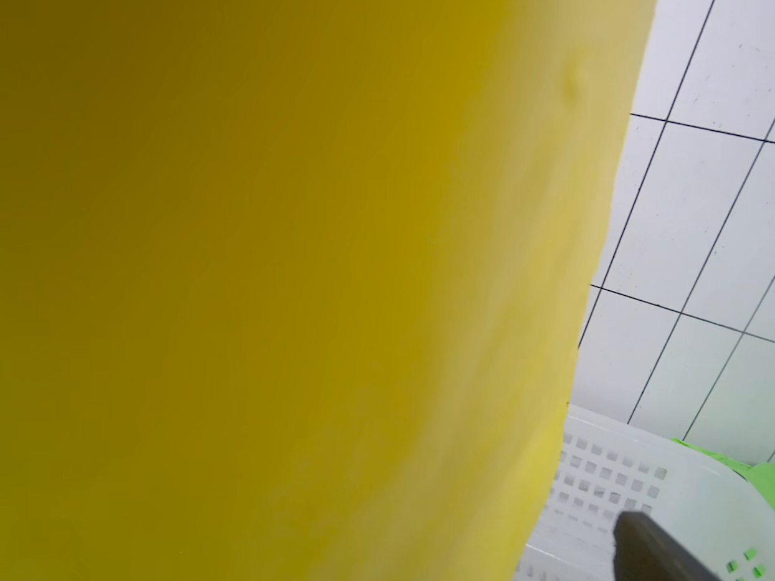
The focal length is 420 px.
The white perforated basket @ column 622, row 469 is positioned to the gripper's right.
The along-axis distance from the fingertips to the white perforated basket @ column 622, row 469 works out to 6 in.
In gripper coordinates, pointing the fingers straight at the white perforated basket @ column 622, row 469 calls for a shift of 6 in to the right and 6 in down.
